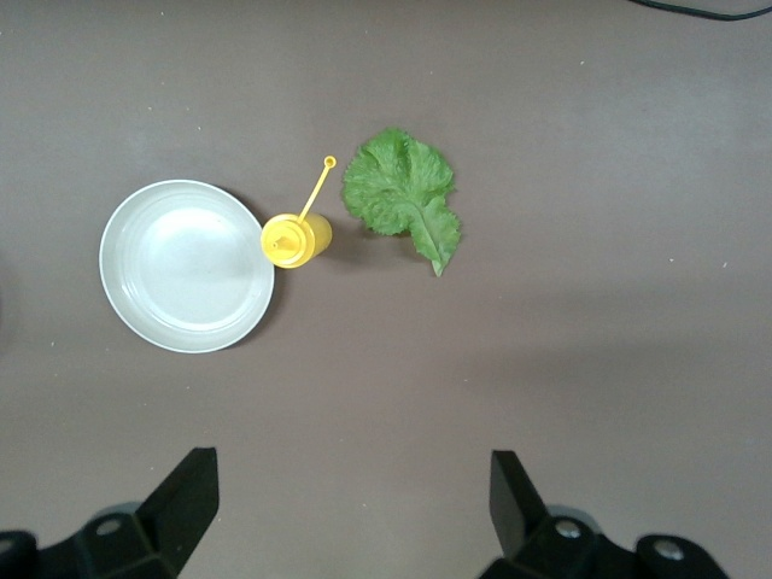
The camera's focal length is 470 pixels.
Would you say the leaf is to the right of my fingertips?

Yes

Would a straight-line move of 34 centimeters from the gripper's fingertips be enough to reach the yellow squeeze bottle?

Yes

Moving the gripper 90 centimeters ahead, are its fingertips carried past the leaf?

Yes

